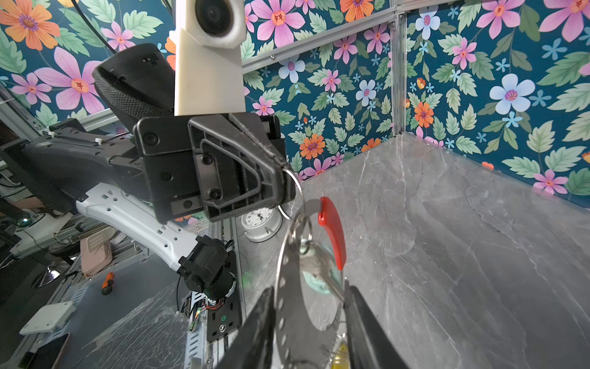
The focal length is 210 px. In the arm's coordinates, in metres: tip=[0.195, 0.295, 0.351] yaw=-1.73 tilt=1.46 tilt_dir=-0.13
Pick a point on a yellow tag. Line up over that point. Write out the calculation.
Yellow tag: pixel (340, 354)
Where the gripper would land: (306, 296)
Gap right in the image ≈ 0.014 m
Gap up in the image ≈ -0.026 m
Image right, in the arm's axes = (cos(yaw), sin(yaw)) = (cos(-1.73), sin(-1.73)) = (-0.159, -0.987)
Image up, in the arm's axes = (-sin(yaw), cos(yaw)) = (0.987, -0.159)
Move = gap right × image right + gap up × image up = 0.014 × (-0.159, -0.987) + (-0.026) × (0.987, -0.159) = (-0.028, -0.010) m
New position = tip + move = (0.195, 0.295) + (-0.028, -0.010) = (0.167, 0.285) m
Distance to move = √((-0.028)² + (-0.010)²) = 0.030 m
Lined up to begin with (within 0.02 m)? 0.030 ≥ 0.02, so no
